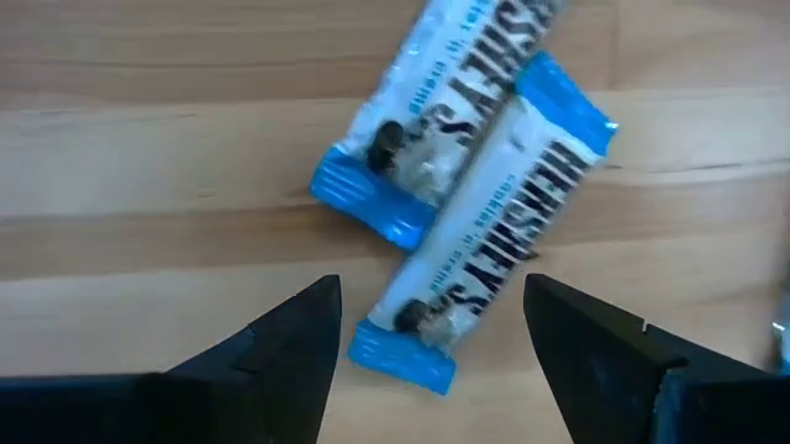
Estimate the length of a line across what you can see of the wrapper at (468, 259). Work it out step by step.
Actual size ≈ 9.4 cm
Opposite edges: (394, 375), (578, 90)
Size in the image = √((578 - 394)² + (375 - 90)²) = 339 px
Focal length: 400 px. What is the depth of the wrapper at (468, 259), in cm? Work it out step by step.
Distance from the camera = focal length · actual size / size in the image = 400 · 9.4 / 339 = 11.1 cm
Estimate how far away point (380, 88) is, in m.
0.101
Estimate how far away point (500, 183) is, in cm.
10.5
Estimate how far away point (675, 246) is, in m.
0.125
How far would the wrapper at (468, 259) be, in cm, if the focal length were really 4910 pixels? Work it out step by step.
Distance from the camera = focal length · actual size / size in the image = 4910 · 9.4 / 339 = 136.1 cm
